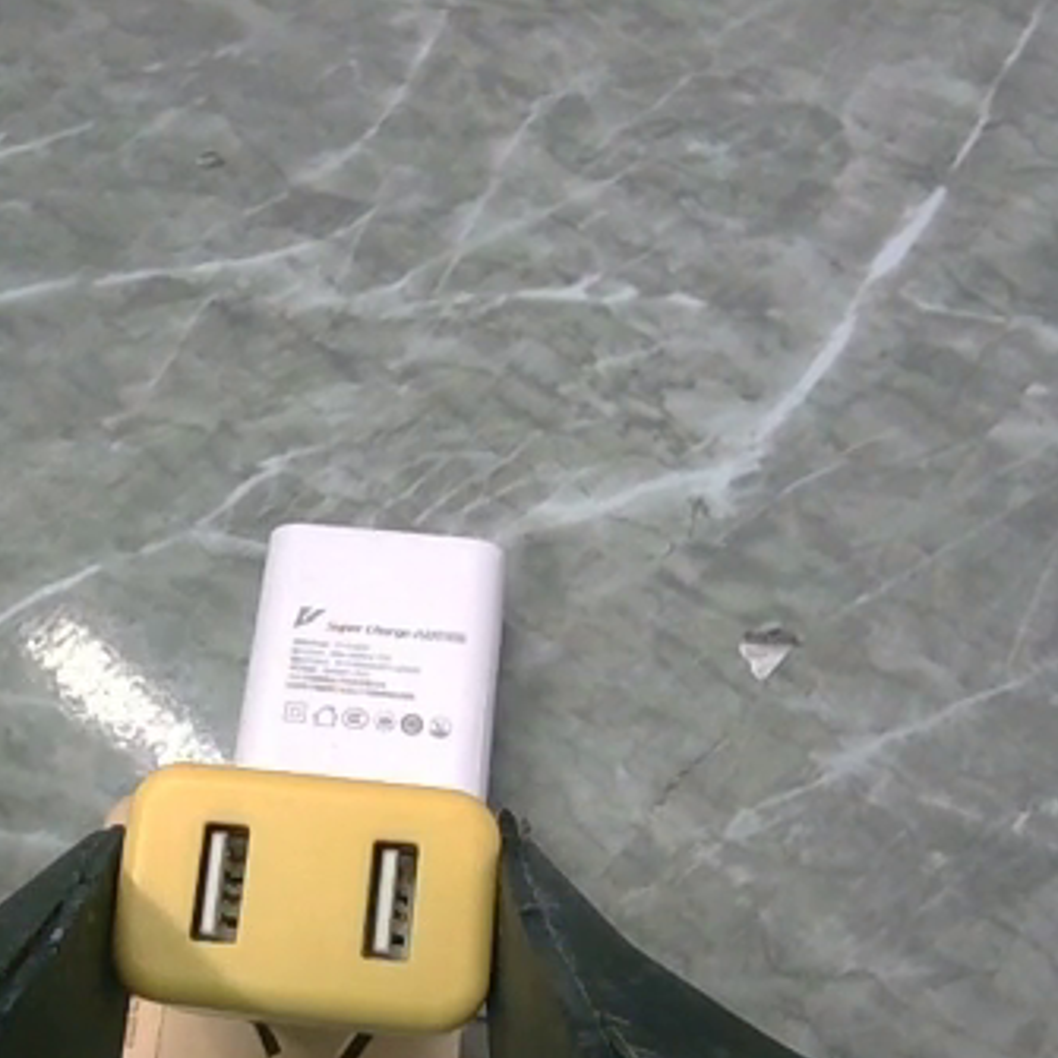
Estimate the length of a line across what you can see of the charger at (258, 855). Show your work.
Actual size ≈ 3.8 cm
Edges: (130, 844), (492, 876)
Apparent size = √((492 - 130)² + (876 - 844)²) = 363 px
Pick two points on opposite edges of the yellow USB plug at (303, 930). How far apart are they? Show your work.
Actual size ≈ 2.5 cm
Edges: (295, 1021), (319, 779)
Apparent size = √((319 - 295)² + (1021 - 779)²) = 243 px
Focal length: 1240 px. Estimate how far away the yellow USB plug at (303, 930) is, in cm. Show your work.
Distance = focal length × actual size / apparent size = 1240 × 2.5 / 243 = 12.8 cm
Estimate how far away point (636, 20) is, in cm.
31.0
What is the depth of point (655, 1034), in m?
0.087
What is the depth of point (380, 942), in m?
0.128
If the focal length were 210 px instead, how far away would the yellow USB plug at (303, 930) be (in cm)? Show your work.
Distance = focal length × actual size / apparent size = 210 × 2.5 / 243 = 2.2 cm
